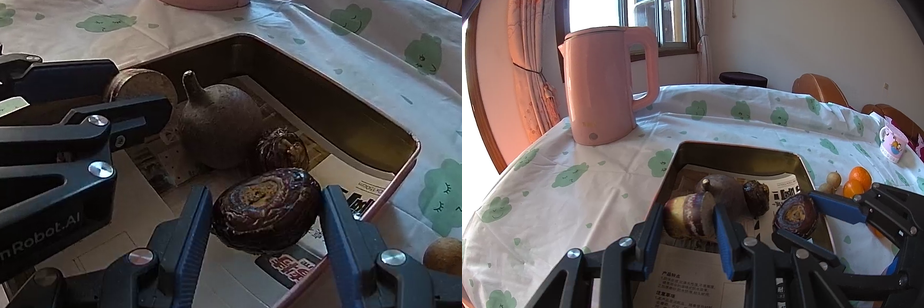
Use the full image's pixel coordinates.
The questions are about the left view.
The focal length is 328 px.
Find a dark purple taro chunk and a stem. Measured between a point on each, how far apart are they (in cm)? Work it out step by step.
Dark purple taro chunk: pixel (268, 213), depth ≈ 10.6 cm
Stem: pixel (193, 87), depth ≈ 16.4 cm
Offset across the image ≈ 5.9 cm
Depth offset = 16.4 − 10.6 = 5.8 cm
Straight-line distance = √(offset across the image² + depth offset²) = √(5.9² + 5.8²) = 8.3 cm
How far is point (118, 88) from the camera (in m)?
0.138
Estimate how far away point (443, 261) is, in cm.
13.5
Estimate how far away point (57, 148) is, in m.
0.082
